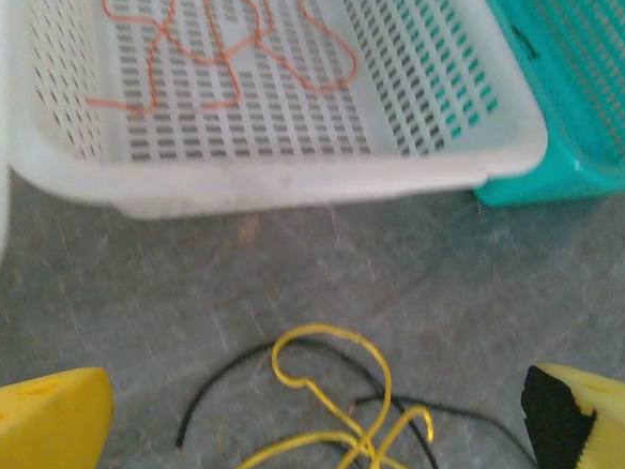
Input: depth of point [467, 218] relative to point [60, 450], how much more
Output: 25.7 cm
Input: depth of point [96, 347] relative to point [16, 90], how much more
Output: 7.3 cm
Input: depth of point [498, 342] relative to point [44, 61], how much more
Output: 12.8 cm
